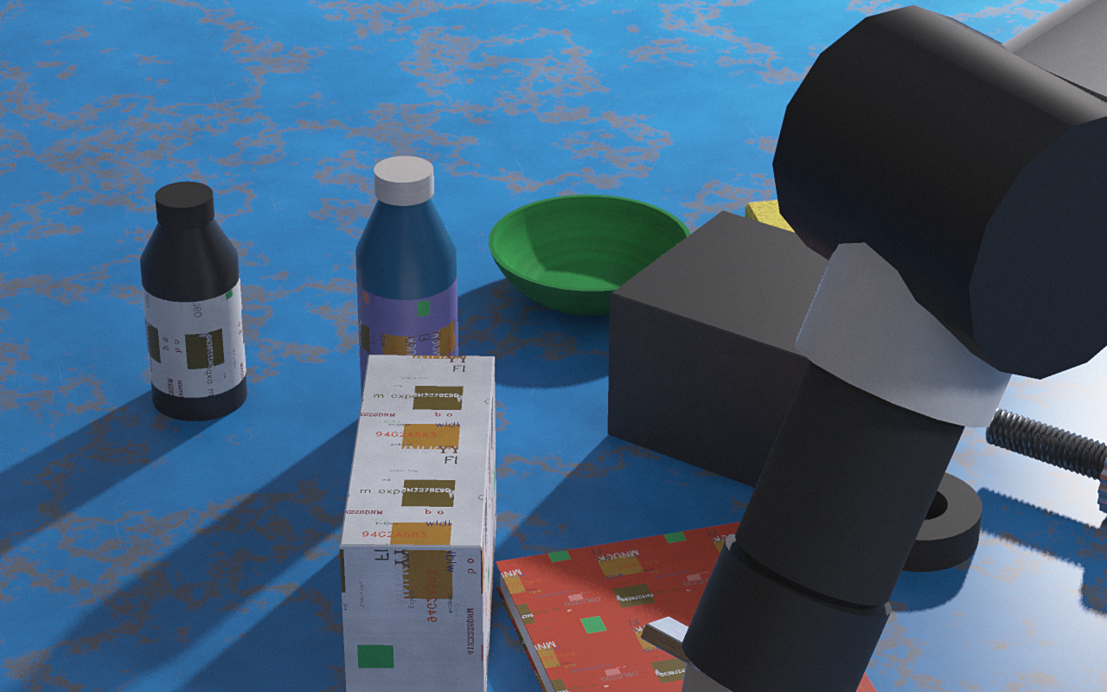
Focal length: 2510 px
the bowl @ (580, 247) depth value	5 feet.
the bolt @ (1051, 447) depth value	4 feet.
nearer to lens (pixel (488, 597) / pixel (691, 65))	Pixel (488, 597).
